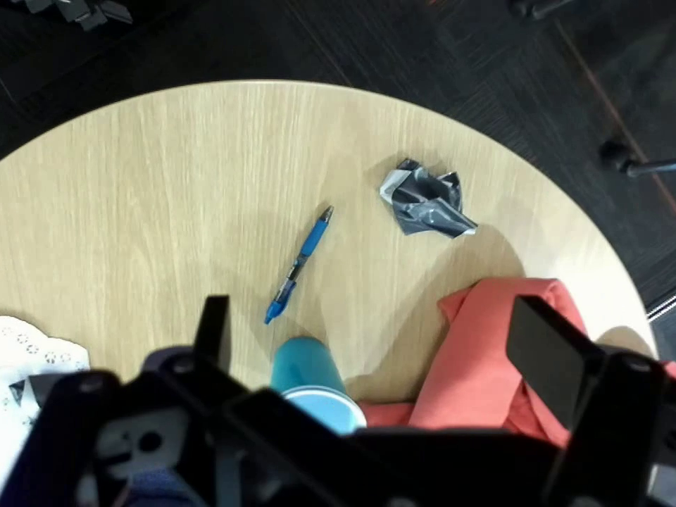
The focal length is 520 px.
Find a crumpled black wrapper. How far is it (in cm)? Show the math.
Location: (427, 201)
Edge pixels: (407, 159), (438, 232)
Size in pixels = √((438 - 407)² + (232 - 159)²) = 79 px
True size ≈ 7.5 cm
Depth = focal length · true size / size in pixels = 520 · 7.5 / 79 = 49.4 cm
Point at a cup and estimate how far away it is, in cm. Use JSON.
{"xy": [303, 366], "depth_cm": 46.6}
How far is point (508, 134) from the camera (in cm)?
133.4
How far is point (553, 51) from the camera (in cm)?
126.3
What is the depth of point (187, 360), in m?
0.116
